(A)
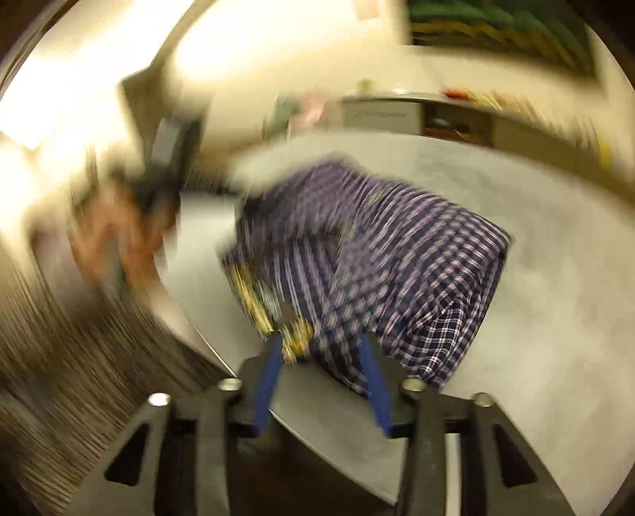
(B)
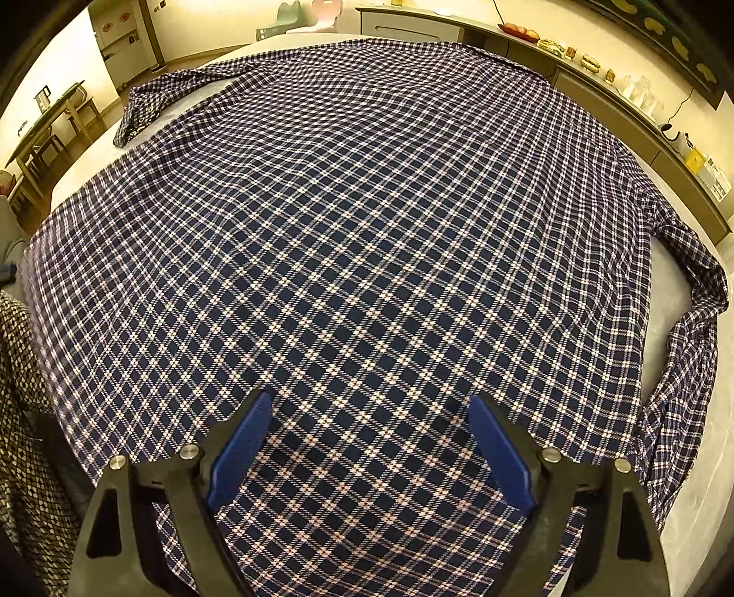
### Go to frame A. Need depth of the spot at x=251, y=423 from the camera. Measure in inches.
2.4 inches.

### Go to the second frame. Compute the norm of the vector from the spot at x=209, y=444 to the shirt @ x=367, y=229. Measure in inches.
5.8 inches.

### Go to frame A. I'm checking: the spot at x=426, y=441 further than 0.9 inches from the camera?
Yes.

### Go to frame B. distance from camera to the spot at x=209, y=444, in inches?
2.8 inches.

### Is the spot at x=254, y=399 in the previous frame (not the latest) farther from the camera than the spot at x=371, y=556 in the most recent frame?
No.

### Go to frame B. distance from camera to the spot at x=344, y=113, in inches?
9.2 inches.

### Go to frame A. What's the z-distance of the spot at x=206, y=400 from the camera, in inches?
2.6 inches.

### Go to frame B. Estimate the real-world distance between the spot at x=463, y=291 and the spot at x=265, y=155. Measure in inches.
7.8 inches.

